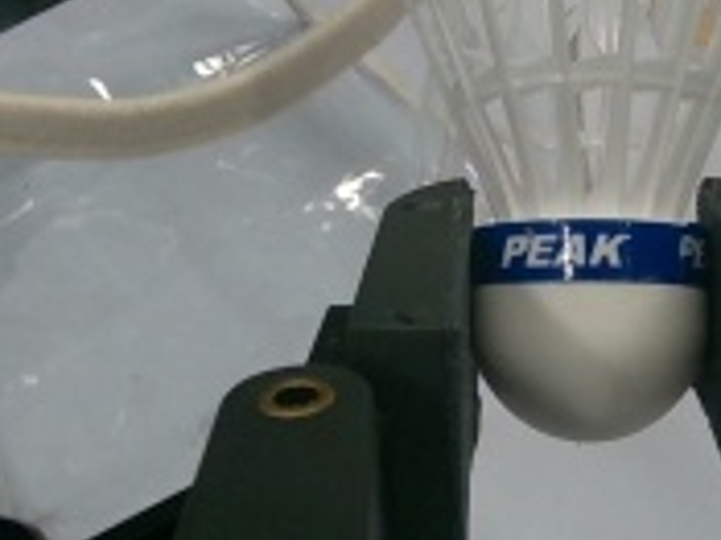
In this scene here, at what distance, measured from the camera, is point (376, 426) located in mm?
72

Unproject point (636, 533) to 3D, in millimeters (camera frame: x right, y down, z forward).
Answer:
(91, 87, 285)

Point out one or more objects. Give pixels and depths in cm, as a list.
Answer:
- shuttlecock (591, 195): 9.7 cm

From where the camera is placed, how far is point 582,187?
9.7cm

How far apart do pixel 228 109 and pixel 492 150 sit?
2.00 inches

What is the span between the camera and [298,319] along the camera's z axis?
36.0 cm

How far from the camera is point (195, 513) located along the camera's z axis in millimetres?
64

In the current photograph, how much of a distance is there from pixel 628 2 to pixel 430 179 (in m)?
0.302

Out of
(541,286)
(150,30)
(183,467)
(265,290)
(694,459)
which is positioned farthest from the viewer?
(150,30)

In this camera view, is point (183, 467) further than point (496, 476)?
Yes

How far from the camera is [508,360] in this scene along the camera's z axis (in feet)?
0.318

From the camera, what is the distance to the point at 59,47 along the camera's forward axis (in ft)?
1.594

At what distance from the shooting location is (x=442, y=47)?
0.329ft

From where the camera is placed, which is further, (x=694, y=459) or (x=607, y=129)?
(x=694, y=459)

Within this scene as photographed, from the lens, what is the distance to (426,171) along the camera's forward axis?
0.394 m

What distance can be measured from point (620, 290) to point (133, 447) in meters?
0.278

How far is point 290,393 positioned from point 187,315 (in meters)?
0.301

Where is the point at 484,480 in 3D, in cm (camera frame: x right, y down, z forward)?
(4.3, 7.3, 30.7)
